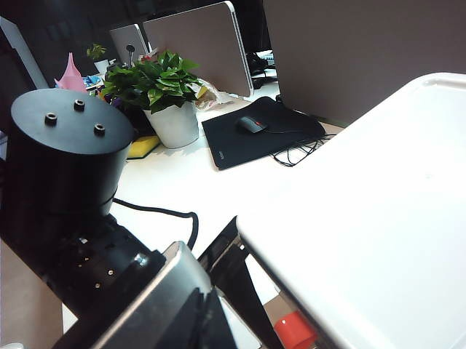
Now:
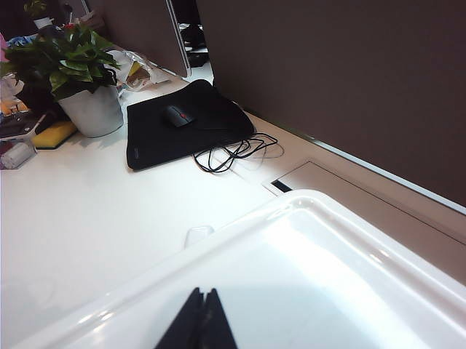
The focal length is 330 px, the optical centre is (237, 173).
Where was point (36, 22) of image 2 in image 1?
[96, 64]
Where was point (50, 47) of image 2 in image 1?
[149, 69]
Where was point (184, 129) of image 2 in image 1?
[259, 135]
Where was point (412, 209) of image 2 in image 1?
out of view
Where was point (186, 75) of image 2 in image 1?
[248, 95]
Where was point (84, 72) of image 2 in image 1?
[176, 88]
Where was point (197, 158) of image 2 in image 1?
[277, 157]
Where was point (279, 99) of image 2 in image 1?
[350, 101]
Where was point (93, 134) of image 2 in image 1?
[175, 145]
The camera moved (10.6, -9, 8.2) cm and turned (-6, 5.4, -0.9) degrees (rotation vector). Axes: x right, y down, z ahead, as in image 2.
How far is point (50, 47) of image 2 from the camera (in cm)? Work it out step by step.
In image 1: (149, 69)
Lens distortion: small
With the camera's turn undone = (149, 69) rotated by (6, -5.4, 0.9) degrees = (112, 24)
Parallax in x = 112 − 50 = 62 px
Pixels from centre = 112 − 237 = -125 px
Depth = (focal length × move right − pixels from centre × move ahead) ÷ parallax = (330 × 10.6 − (-125) × 8.2) ÷ 62 = (3498 − (-1025)) ÷ 62 = 4523 ÷ 62 = 73.0 cm
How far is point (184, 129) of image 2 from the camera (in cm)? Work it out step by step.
In image 1: (259, 135)
Lens distortion: small
With the camera's turn undone = (259, 135) rotated by (6, -5.4, 0.9) degrees = (229, 100)
Parallax in x = 229 − 184 = 45 px
Pixels from centre = 229 − 237 = -8 px
Depth = (focal length × move right − pixels from centre × move ahead) ÷ parallax = (330 × 10.6 − (-8) × 8.2) ÷ 45 = (3498 − (-65.6)) ÷ 45 = 3563.6 ÷ 45 = 79.2 cm
